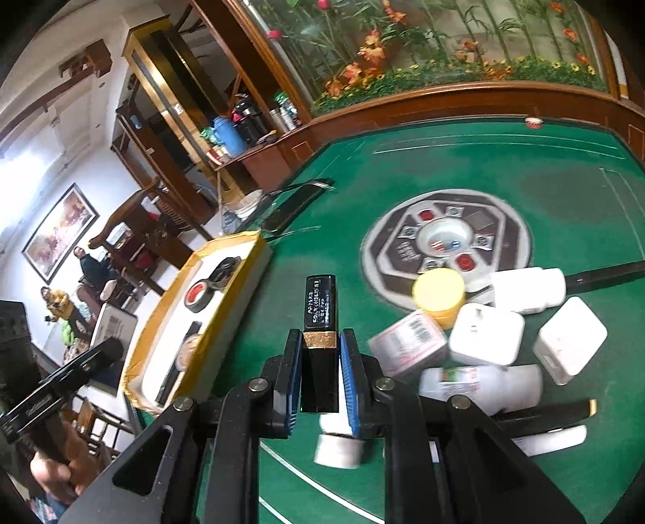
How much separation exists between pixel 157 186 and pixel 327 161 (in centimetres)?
77.0

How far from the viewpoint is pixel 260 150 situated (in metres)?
1.461

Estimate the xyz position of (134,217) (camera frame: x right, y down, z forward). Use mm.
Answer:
(-712, -205, 729)

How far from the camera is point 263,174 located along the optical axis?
5.464 ft

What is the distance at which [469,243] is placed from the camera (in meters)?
0.221

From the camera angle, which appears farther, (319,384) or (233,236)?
(233,236)

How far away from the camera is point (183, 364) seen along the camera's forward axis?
27.1 cm

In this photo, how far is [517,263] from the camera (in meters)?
0.178

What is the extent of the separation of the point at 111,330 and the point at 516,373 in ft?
0.962

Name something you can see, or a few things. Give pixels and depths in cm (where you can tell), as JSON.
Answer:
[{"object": "round control panel", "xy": [403, 250], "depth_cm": 26.1}, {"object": "gold band", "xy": [320, 339]}, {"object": "white bottle", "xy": [479, 387], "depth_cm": 11.2}, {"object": "yellow-lidded jar", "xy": [439, 290], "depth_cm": 17.1}, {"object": "green felt table", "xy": [523, 169], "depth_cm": 24.5}]

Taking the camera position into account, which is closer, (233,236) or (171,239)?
(233,236)

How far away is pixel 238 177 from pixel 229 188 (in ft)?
0.515

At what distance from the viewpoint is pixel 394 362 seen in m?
0.151

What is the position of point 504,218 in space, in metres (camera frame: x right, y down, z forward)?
(0.202, -0.059, 0.216)

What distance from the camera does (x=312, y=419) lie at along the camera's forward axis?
0.178m

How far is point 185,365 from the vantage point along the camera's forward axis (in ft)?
0.889

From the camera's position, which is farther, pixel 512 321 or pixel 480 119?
pixel 480 119

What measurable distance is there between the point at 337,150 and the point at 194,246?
305.9 cm
